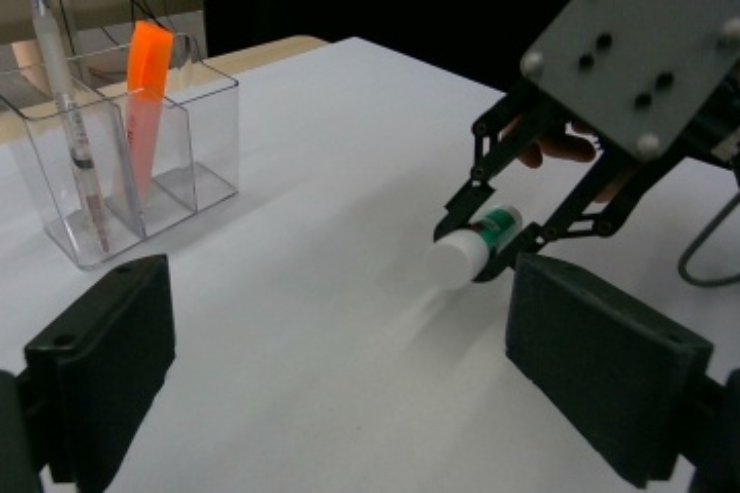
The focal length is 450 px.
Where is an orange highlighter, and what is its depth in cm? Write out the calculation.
Position in the image: (153, 38)
Edge pixels: (126, 109), (159, 114)
Apparent size = √((159 − 126)² + (114 − 109)²) = 33 px
Real size ≈ 1.8 cm
Depth = focal length × real size / apparent size = 450 × 1.8 / 33 = 24.5 cm
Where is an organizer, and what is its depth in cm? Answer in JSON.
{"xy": [196, 159], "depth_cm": 29.0}
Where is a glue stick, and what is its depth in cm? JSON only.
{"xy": [465, 249], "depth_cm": 22.4}
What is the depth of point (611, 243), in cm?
33.8
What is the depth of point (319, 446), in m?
0.206
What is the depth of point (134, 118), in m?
0.241
